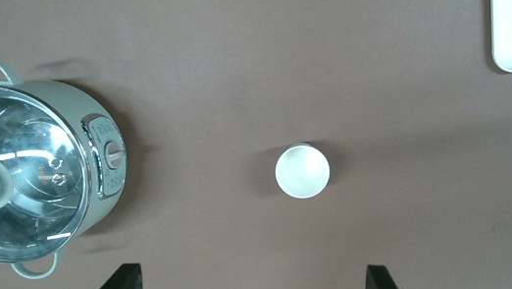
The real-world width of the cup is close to 78 mm.
